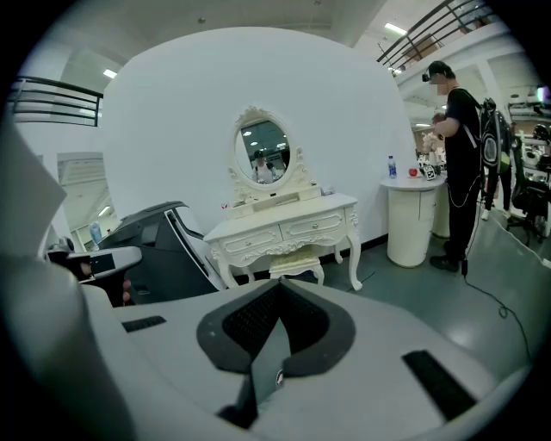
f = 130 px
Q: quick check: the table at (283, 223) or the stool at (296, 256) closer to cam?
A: Pretty sure it's the table.
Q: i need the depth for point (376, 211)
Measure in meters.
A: The camera is 1.124 m from point (376, 211).
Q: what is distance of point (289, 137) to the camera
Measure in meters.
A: Point (289, 137) sits about 0.931 m away.
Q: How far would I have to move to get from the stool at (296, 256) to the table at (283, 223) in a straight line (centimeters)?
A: About 30.2 cm, straight-line.
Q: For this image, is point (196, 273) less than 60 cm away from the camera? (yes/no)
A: no
